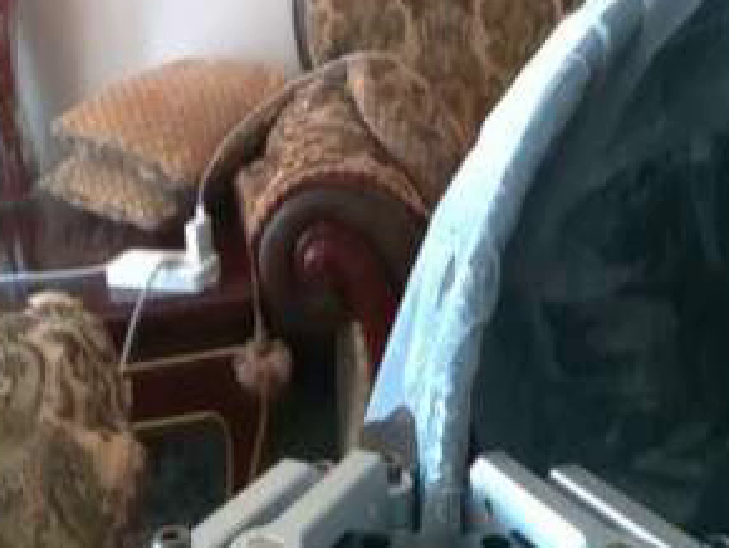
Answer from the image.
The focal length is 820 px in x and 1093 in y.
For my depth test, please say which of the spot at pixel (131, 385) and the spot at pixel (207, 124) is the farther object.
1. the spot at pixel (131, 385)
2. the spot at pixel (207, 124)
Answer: 2
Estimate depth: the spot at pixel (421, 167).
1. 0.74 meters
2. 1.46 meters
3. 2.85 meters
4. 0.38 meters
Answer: 2
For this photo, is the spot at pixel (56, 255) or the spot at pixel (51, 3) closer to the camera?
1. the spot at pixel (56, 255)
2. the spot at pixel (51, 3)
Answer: 1
